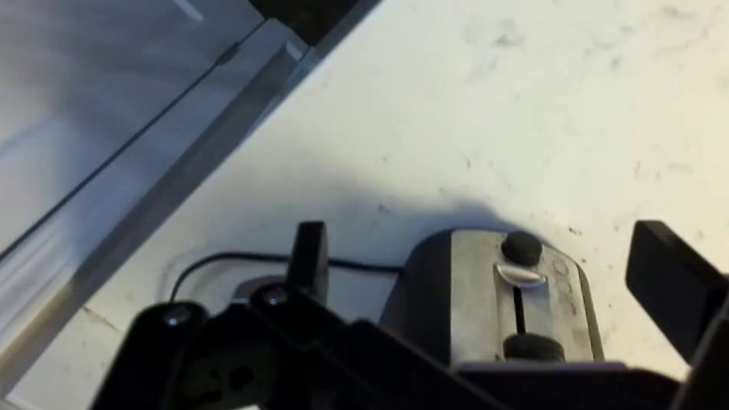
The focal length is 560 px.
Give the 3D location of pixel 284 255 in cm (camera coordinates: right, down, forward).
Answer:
(-7.1, 4.5, 49.8)

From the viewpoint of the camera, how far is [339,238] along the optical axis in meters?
0.477

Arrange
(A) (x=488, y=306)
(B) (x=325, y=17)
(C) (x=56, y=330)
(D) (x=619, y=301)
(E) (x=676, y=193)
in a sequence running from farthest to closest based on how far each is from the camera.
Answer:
(B) (x=325, y=17) → (C) (x=56, y=330) → (D) (x=619, y=301) → (E) (x=676, y=193) → (A) (x=488, y=306)

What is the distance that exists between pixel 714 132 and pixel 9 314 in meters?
0.661

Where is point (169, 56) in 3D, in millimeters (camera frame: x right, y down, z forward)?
(-350, -269, 1010)

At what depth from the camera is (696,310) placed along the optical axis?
0.423 ft

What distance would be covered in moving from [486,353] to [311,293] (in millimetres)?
234

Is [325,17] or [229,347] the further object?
[325,17]

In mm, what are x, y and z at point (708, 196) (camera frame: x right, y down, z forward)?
(247, -6, 397)

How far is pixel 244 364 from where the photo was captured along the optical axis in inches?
4.55

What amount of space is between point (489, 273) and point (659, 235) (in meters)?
0.243

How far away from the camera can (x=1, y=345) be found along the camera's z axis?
0.570 metres

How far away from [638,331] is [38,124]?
29.68 inches

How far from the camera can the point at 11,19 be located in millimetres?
847

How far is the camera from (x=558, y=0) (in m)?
0.350

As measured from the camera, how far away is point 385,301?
0.506 m

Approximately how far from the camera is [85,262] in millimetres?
621

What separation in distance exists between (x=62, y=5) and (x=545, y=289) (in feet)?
3.035

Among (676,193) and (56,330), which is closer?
(676,193)

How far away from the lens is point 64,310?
1.921 feet

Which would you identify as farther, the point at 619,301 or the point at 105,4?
the point at 105,4

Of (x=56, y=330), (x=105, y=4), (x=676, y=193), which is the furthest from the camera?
(x=105, y=4)

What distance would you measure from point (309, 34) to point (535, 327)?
1.311 m
